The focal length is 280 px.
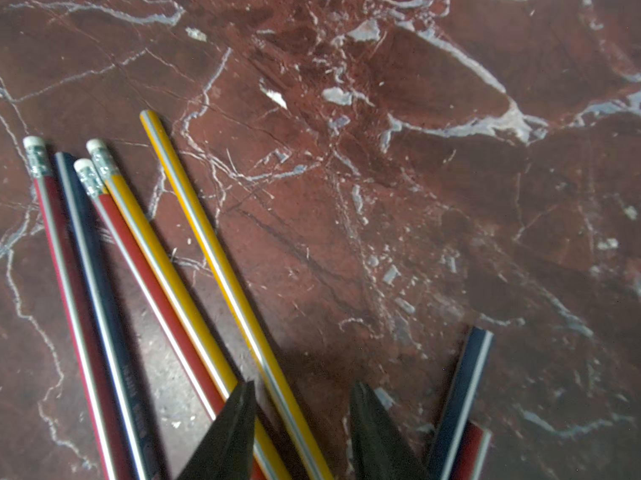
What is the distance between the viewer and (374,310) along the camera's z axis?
0.113 meters

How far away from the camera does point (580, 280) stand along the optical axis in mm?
114

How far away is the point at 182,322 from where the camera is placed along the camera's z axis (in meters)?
0.107

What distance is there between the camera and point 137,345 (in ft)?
0.365

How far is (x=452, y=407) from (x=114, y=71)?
19.5cm

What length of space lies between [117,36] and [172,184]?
0.260ft

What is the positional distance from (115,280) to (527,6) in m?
0.209

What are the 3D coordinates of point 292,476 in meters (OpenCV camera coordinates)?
(-0.011, 0.081, 0.106)

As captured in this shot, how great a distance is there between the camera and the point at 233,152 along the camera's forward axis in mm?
121

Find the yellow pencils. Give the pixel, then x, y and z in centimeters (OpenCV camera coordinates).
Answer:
[218, 265], at (-4.1, 0.9, 11.2)

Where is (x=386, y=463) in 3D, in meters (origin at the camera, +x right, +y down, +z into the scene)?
(0.014, 0.045, 0.064)

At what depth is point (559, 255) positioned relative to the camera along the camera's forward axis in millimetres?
116

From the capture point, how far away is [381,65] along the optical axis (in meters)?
0.126

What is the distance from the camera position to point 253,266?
115 mm

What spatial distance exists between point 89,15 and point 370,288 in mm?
181
